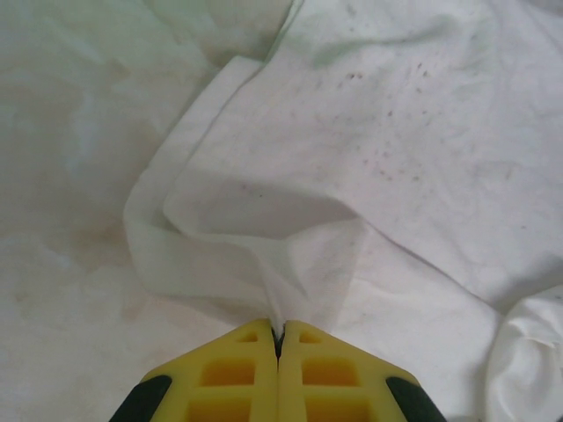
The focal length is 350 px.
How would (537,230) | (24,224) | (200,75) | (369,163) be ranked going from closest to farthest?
(24,224)
(200,75)
(369,163)
(537,230)

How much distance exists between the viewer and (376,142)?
221mm

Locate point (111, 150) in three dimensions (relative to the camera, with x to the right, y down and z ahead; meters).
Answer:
(-0.078, -0.030, 0.164)

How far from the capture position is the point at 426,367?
20.9 cm

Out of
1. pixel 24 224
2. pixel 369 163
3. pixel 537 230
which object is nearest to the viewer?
pixel 24 224

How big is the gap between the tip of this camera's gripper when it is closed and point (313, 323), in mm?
98

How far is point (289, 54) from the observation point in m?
0.208

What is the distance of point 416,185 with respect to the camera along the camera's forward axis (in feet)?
0.747

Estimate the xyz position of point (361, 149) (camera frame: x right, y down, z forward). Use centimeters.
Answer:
(5.3, -4.1, 21.6)

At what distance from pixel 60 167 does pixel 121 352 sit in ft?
0.287

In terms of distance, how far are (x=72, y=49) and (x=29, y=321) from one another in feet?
0.413

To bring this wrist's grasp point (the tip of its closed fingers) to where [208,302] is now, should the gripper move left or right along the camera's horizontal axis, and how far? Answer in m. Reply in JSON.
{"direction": "left", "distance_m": 0.034}

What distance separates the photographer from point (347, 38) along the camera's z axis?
0.226 meters

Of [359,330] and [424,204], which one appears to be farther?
[424,204]

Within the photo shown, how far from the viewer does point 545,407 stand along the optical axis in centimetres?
23.7

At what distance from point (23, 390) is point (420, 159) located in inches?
9.68

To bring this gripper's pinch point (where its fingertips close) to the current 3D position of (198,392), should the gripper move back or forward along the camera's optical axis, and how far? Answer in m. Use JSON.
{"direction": "back", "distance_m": 0.034}

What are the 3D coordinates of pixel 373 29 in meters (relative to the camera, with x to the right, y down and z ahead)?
(0.067, -0.126, 0.235)

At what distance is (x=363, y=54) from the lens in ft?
0.749

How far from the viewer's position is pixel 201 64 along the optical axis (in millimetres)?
187

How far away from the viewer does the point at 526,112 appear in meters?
0.281

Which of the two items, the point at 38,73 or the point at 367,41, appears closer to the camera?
the point at 38,73

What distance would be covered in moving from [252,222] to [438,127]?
155 millimetres

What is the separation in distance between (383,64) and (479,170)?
0.104 m

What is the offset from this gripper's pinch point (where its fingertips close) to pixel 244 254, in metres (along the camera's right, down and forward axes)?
(-0.017, -0.014, 0.083)

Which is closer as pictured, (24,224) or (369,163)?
(24,224)

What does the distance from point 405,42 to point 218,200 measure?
180 mm
